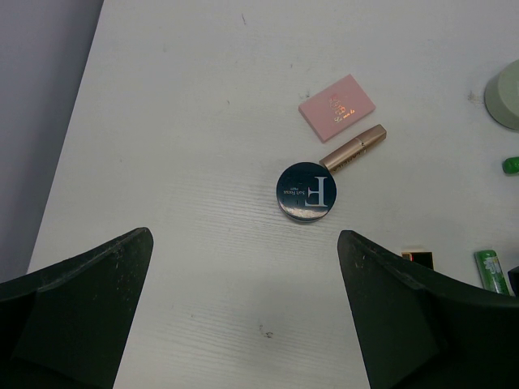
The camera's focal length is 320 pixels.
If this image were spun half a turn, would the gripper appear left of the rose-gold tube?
no

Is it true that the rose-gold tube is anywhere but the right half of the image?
no

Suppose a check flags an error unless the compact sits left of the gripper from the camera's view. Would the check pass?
no

